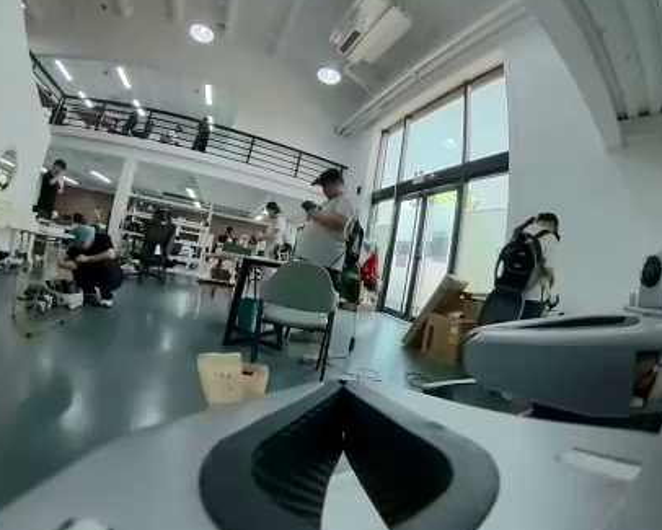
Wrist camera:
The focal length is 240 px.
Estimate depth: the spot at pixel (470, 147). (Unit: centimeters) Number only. 343.4
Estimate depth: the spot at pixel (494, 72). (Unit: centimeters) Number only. 293.8
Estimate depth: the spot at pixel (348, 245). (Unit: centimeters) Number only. 215.2
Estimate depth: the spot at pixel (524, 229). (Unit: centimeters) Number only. 159.7
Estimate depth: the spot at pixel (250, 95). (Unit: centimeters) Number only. 548.1
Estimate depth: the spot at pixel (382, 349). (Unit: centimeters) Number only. 249.8
